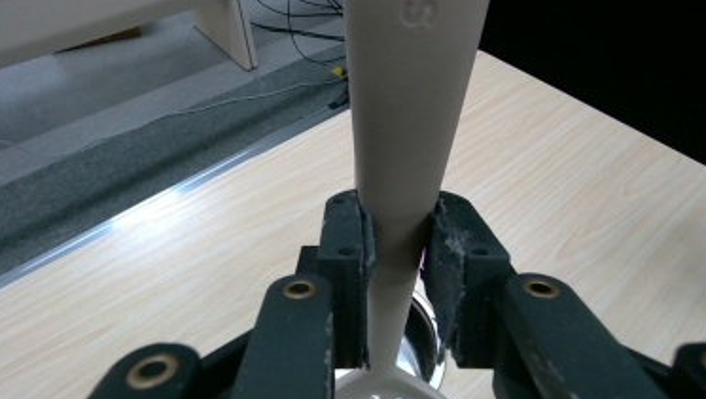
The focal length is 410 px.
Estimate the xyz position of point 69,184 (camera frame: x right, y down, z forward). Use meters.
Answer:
(-0.867, -0.046, 1.265)

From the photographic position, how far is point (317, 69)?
1.683 metres

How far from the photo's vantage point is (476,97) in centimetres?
62.1

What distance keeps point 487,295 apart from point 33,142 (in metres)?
1.700

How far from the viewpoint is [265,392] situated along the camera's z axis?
0.052 m

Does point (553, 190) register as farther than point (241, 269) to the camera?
Yes

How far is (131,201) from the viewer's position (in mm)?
1234

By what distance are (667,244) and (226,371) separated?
53.6 centimetres

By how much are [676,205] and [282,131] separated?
117.8cm

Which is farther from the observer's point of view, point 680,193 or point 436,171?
point 680,193

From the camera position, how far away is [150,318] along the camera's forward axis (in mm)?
392

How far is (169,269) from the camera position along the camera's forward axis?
0.427 meters

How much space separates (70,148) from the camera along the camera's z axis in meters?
1.358

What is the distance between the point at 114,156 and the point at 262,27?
2.994ft

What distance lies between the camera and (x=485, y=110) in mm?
599

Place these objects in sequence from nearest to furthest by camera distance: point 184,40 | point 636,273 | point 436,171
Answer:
point 436,171 < point 636,273 < point 184,40

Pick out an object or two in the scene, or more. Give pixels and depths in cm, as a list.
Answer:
- beige slotted spoon [413, 89]: 6.9 cm

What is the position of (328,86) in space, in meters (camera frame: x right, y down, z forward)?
(-0.096, -0.446, 1.612)
